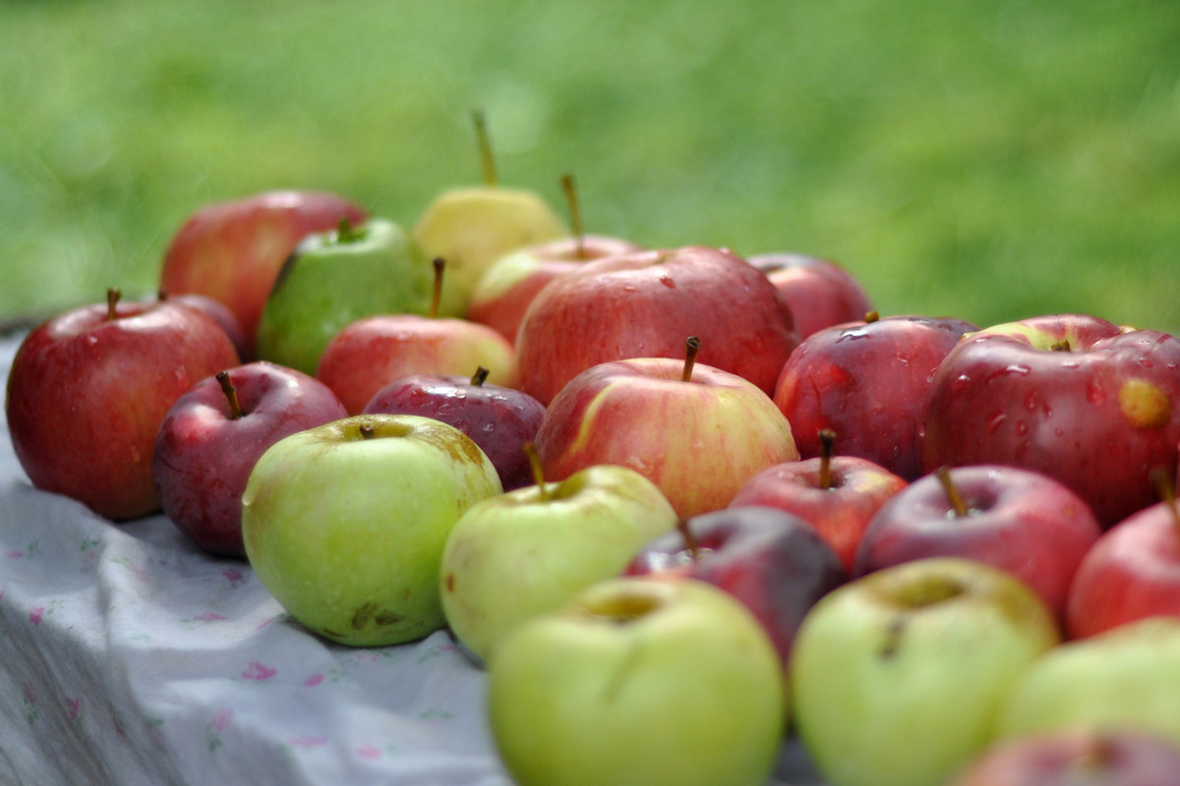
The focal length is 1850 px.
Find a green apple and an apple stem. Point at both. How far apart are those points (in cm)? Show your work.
Green apple: pixel (362, 524), depth ≈ 45.6 cm
Apple stem: pixel (574, 214), depth ≈ 65.6 cm
Offset in the image plane ≈ 10.8 cm
Depth offset = 65.6 − 45.6 = 20.0 cm
Straight-line distance = √(offset in the image plane² + depth offset²) = √(10.8² + 20.0²) = 22.7 cm
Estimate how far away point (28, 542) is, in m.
0.547
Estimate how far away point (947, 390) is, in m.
0.461
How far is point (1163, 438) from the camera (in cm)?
44.9
